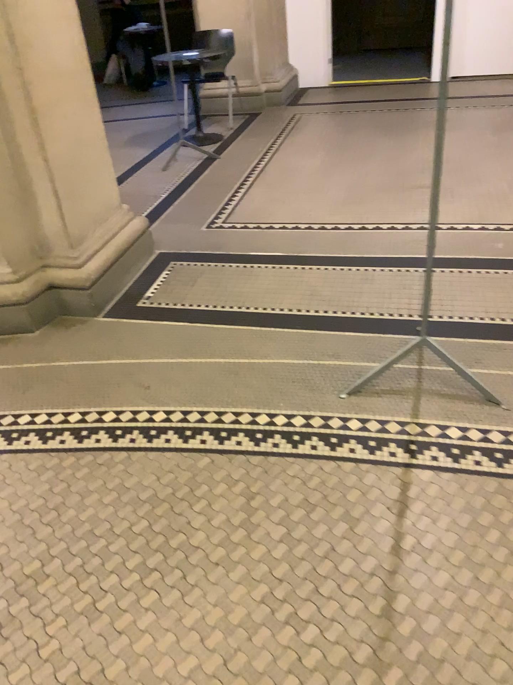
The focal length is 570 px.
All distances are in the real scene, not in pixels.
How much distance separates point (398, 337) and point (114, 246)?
1.47m

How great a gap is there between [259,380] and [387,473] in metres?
0.63

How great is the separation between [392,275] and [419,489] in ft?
4.39

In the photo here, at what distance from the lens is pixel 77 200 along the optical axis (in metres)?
2.59

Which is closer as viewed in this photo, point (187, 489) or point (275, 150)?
point (187, 489)

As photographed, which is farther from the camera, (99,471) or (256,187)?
(256,187)

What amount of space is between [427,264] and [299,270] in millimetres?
630

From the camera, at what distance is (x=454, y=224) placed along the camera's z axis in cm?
314

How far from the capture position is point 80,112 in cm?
254

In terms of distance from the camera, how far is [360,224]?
10.7 feet

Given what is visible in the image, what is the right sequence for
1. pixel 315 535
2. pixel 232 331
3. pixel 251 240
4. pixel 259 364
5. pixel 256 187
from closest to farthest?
pixel 315 535, pixel 259 364, pixel 232 331, pixel 251 240, pixel 256 187

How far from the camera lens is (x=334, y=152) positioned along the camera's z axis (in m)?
4.58

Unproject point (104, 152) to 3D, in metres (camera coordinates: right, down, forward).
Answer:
(-0.75, -0.90, 2.80)

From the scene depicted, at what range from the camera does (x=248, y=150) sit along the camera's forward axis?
489 centimetres

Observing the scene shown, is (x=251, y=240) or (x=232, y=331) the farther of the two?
(x=251, y=240)

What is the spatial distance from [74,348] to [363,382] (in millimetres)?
1234

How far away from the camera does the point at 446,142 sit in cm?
458

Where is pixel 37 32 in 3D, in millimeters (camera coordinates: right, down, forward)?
(-871, -1209, 2266)

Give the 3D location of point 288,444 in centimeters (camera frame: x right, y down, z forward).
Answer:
(11, 35, 183)

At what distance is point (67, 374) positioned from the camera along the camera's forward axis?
7.45 ft

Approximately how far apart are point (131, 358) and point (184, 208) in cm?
171

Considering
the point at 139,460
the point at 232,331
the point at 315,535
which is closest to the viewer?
the point at 315,535

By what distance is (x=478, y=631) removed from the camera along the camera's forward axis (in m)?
1.28
